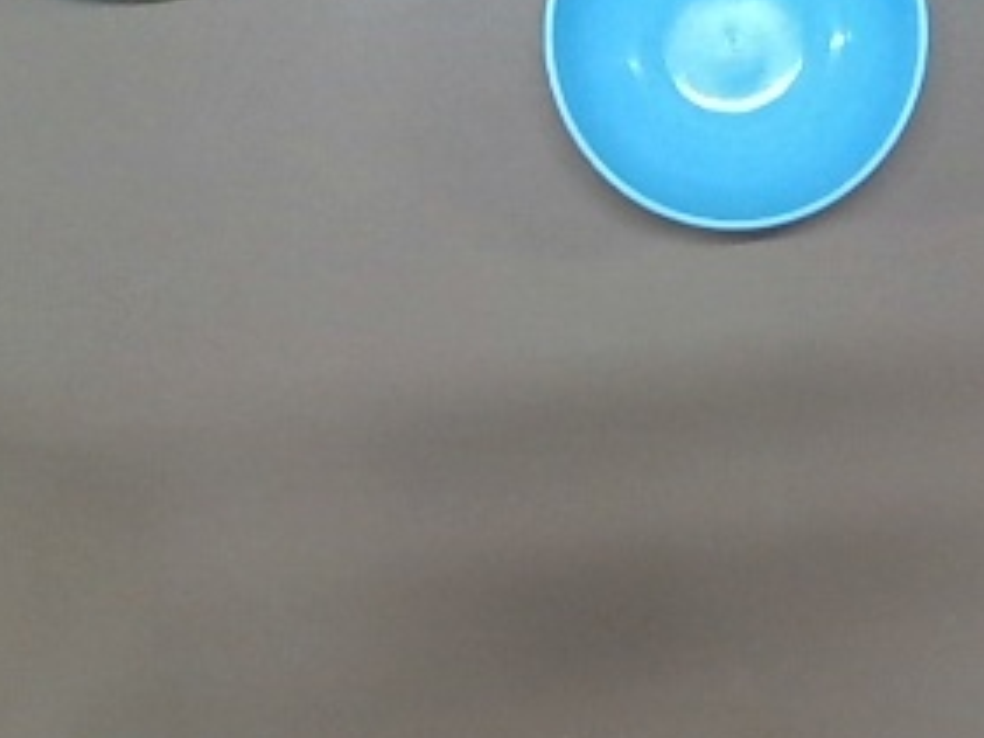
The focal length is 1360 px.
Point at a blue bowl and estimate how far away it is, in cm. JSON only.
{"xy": [737, 5], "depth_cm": 50.6}
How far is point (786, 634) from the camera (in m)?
0.56
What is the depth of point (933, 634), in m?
0.56
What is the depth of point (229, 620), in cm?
56.8
